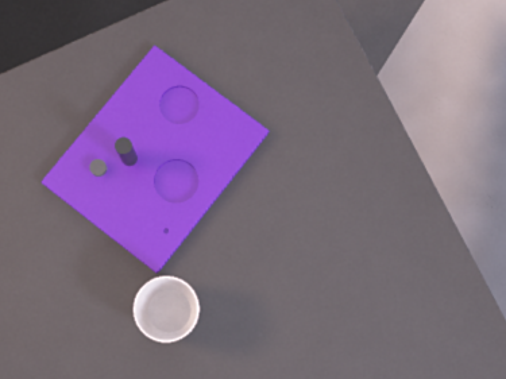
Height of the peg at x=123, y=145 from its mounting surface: 4.4 cm
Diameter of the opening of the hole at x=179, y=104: 3.5 cm
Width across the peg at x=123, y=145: 1.4 cm
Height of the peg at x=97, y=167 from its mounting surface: 0.6 cm
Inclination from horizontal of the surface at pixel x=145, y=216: 0°
